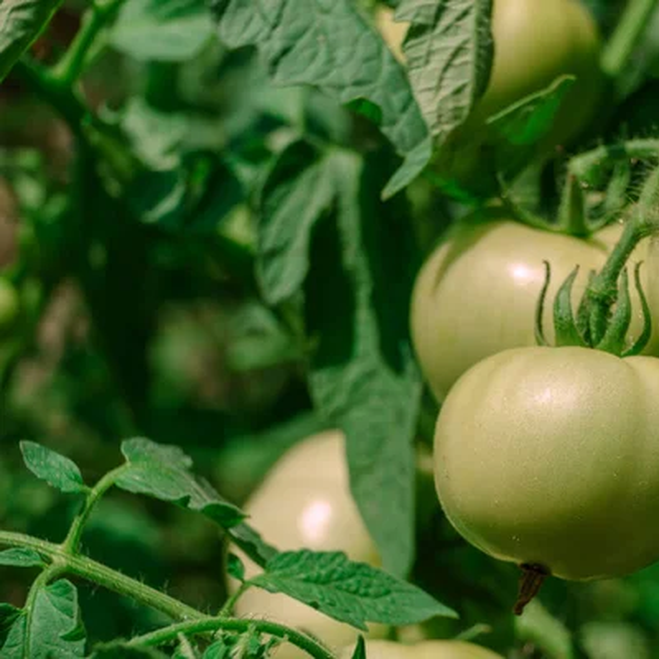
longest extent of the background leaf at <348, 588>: 4.7 cm
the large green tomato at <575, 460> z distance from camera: 44.4 cm
